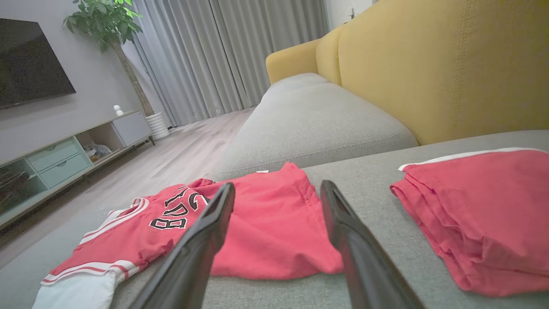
The distance between the lens and the point at (x=476, y=153) is 0.7 feet.
As the crow flies, the point at (x=476, y=153) to the point at (x=161, y=22) is 13.4 feet.
The point at (x=71, y=49) and the point at (x=357, y=243) differ in depth, and the closer of them is the point at (x=357, y=243).
The distance between the lens and the point at (x=161, y=22) is 10.1 feet.
The scene depth at the point at (x=104, y=97) is 8.5 feet.
Measured in 3D, the distance from the point at (x=301, y=62) to the point at (x=183, y=13) is 6.6 feet.
